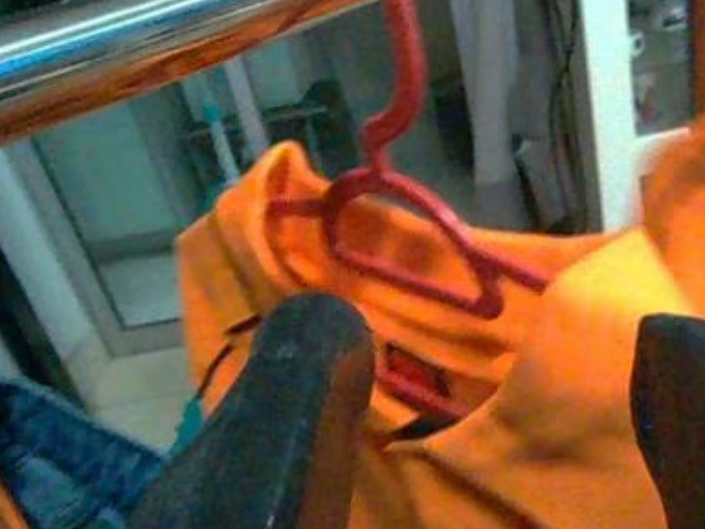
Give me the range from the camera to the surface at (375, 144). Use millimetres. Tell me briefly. The surface at (375, 144) is at a depth of 224mm.
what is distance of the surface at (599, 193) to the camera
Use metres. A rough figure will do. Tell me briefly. The range from the camera to the surface at (599, 193) is 1.08m.
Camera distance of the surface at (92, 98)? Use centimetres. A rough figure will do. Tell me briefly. The surface at (92, 98) sits 16cm from the camera.
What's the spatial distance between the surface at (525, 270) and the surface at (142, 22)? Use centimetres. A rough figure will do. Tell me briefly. Straight-line distance, the surface at (525, 270) to the surface at (142, 22): 11cm.
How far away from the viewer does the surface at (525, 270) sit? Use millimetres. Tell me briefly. The distance from the camera to the surface at (525, 270) is 202mm.
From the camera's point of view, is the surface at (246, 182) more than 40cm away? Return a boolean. False
